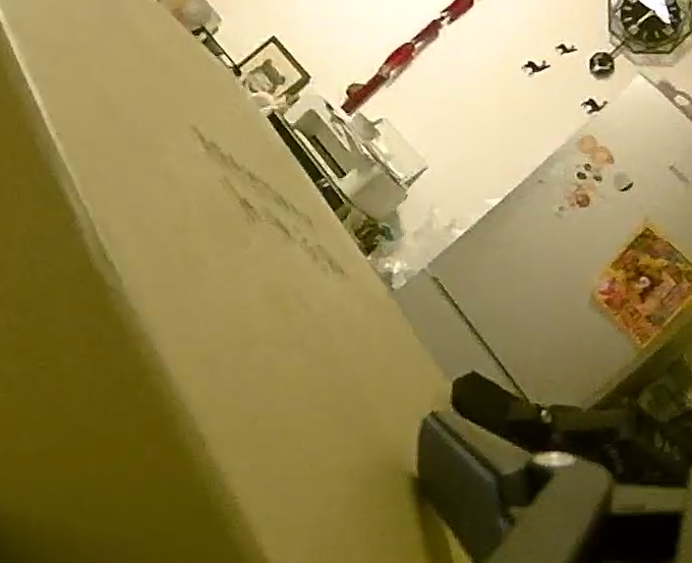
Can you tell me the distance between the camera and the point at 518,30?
2531mm

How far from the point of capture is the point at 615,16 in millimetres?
2327

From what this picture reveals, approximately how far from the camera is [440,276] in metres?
1.778

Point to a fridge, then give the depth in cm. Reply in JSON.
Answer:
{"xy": [596, 247], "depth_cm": 163.0}

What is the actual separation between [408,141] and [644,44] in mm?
894

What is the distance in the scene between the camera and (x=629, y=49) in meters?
2.288

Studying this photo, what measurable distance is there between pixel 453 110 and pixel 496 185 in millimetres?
330

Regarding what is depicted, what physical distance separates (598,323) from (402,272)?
2.599ft

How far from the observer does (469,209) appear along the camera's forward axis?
2.469m

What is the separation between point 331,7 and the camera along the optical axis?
2.900m

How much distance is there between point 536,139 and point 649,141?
0.800 meters

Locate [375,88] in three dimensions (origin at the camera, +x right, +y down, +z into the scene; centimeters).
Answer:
(11.5, -71.0, 273.7)

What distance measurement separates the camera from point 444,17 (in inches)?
105.44

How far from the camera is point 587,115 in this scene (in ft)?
7.730

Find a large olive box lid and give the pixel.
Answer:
(90, 225)

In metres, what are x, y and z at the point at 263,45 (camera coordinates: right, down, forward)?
(-0.327, -0.965, 2.980)
